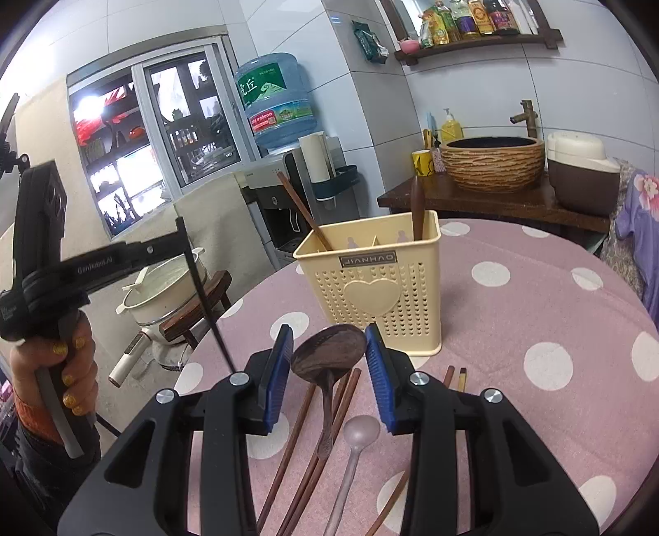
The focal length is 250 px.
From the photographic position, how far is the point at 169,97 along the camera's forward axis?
2.538ft

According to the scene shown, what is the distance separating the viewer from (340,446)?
0.680ft

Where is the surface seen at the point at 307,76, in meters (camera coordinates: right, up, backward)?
(-0.083, 0.774, -0.819)

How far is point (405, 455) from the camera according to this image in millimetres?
179

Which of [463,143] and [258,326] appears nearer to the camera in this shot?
[258,326]

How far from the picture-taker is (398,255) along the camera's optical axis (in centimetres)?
21.2

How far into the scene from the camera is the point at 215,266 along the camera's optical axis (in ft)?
3.334

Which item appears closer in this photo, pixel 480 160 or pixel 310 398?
pixel 310 398

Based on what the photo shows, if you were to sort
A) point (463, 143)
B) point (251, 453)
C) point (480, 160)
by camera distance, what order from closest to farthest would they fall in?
1. point (251, 453)
2. point (480, 160)
3. point (463, 143)

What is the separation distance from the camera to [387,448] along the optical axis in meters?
0.191

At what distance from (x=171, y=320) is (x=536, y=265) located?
0.750 meters

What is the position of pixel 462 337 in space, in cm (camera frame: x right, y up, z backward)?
(16.7, -8.8, -27.5)

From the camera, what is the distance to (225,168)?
101.5cm

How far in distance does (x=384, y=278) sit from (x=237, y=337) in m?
0.305

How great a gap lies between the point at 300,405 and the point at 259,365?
0.218 metres

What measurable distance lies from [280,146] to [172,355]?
0.813m

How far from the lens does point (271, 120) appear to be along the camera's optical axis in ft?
2.590
